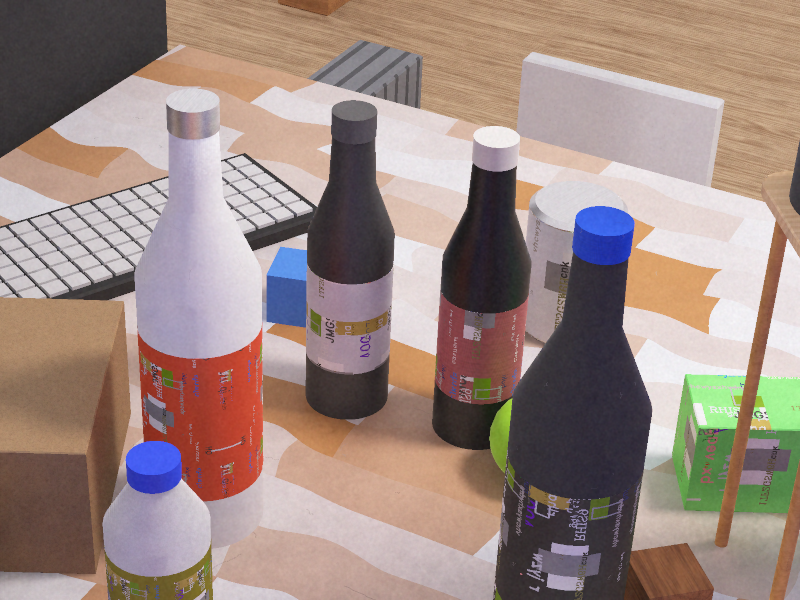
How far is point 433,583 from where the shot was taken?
1.049 m

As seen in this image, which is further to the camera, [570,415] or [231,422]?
[231,422]

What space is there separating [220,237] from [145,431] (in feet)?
0.500

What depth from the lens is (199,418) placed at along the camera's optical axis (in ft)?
3.310

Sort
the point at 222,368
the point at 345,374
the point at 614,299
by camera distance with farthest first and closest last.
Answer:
the point at 345,374
the point at 222,368
the point at 614,299

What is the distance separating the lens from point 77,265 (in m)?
1.315

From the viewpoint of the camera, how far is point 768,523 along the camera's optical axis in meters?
1.110

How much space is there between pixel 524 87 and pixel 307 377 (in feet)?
5.080

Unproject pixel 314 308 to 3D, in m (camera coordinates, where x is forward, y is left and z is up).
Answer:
(1.148, 0.059, -0.006)

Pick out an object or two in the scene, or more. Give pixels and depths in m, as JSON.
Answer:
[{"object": "bottle", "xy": [482, 298], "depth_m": 1.094}]

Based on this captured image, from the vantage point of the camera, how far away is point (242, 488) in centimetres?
105.3

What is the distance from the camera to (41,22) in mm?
1526

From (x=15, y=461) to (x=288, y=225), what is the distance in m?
0.444

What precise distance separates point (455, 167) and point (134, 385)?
42.5 cm

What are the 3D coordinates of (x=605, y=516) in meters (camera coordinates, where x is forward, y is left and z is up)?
(0.900, -0.111, -0.117)

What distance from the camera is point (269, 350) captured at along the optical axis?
4.118 feet

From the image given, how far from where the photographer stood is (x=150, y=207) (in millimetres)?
1399

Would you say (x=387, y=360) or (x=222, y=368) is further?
(x=387, y=360)
